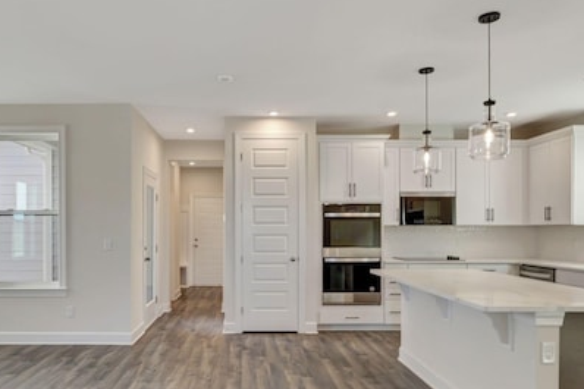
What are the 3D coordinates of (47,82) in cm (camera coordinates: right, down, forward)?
(-233, -105, 405)

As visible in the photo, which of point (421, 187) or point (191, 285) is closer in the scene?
point (421, 187)

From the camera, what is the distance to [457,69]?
4048 millimetres

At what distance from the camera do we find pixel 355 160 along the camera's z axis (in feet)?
18.8

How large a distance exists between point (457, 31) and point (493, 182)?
129 inches

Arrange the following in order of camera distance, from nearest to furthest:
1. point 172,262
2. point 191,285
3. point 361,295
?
point 361,295
point 172,262
point 191,285

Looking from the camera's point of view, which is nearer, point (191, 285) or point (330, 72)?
point (330, 72)

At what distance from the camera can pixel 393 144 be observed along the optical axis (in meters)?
5.88

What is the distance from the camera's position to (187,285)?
9.27 m

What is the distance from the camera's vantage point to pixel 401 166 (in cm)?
587

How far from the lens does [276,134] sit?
5522 mm

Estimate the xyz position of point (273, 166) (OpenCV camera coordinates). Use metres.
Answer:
(-0.25, -0.33, 5.50)

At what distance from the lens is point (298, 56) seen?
11.9ft

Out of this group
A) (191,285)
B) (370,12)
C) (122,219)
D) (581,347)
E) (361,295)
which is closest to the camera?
(581,347)

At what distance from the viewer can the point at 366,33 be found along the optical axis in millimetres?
3252

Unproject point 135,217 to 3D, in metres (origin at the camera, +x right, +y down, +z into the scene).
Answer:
(-1.82, 0.28, 4.90)

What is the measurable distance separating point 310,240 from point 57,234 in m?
2.98

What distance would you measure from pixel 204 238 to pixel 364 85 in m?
6.05

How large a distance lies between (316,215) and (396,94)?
5.61ft

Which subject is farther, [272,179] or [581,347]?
[272,179]

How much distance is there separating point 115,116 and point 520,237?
5.54m

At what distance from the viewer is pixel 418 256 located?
6.12 m

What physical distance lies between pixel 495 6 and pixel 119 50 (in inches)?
103
